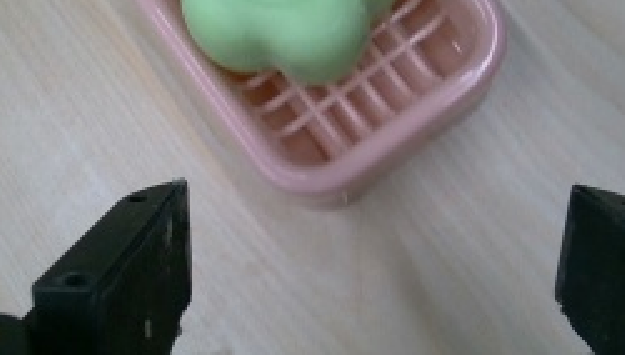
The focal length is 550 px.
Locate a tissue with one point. Not in the image.
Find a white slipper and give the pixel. White slipper not found.
